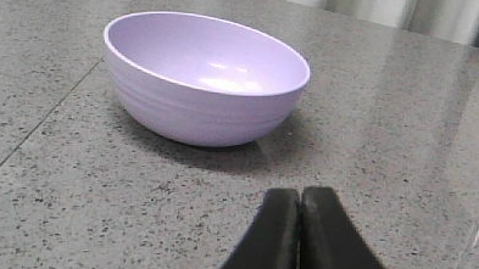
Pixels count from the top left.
The gripper must shift which way to line up with the bowl, left or right?
left
gripper pushed 150mm where it points... still short of the bowl?
yes
